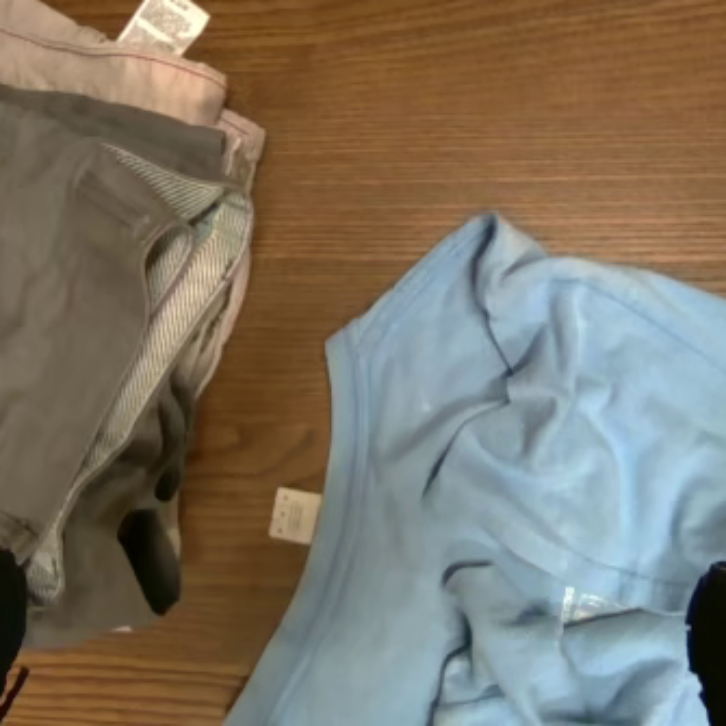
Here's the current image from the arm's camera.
In what sideways direction, relative to this photo, does the white tag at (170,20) have to be moved to line up with the gripper?
(1) left (2) right
Answer:
(2)
gripper moves left: farther from the light blue T-shirt at (603,434)?
(1) Yes (2) No
Answer:
(1)
In the image, is the light blue T-shirt at (603,434) down or up with respect to the white tag?
(1) up (2) down
Answer:
(2)
